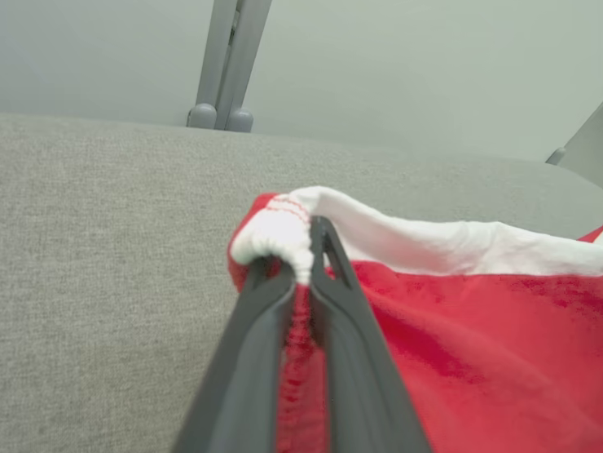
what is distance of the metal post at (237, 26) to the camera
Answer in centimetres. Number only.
54.8
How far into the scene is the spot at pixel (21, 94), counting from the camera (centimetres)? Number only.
49.9
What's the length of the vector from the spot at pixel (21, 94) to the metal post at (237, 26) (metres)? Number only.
0.306
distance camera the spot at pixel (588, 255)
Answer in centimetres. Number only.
22.7
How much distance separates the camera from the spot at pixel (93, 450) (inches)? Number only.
5.6
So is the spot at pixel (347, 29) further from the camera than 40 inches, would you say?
no
